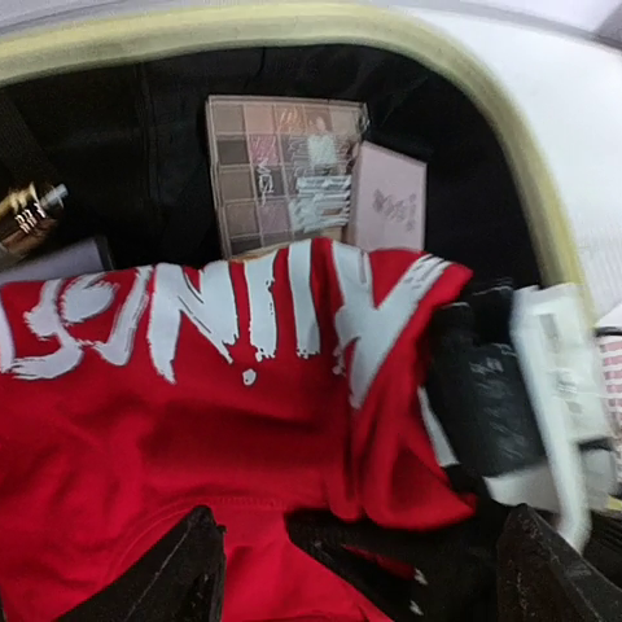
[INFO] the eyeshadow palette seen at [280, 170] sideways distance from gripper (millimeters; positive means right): -47
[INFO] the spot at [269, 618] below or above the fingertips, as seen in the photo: below
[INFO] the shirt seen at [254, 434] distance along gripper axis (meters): 0.058
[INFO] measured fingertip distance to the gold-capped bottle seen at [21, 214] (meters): 0.207
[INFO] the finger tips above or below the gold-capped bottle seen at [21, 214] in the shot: below
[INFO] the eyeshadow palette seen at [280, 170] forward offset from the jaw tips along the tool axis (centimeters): 18.6
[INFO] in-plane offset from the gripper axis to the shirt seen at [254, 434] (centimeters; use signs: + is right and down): (-4.0, 2.3)
